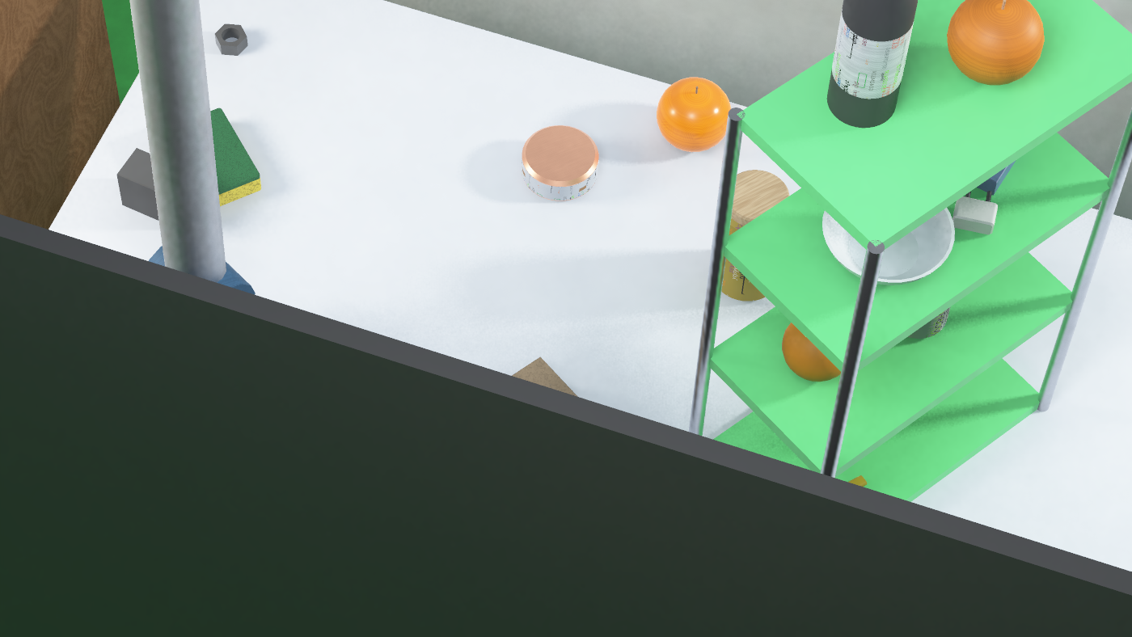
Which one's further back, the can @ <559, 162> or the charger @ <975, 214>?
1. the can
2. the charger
1
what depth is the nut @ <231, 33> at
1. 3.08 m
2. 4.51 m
1
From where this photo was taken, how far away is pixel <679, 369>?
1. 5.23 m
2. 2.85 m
2
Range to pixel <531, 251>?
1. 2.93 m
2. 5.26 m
1
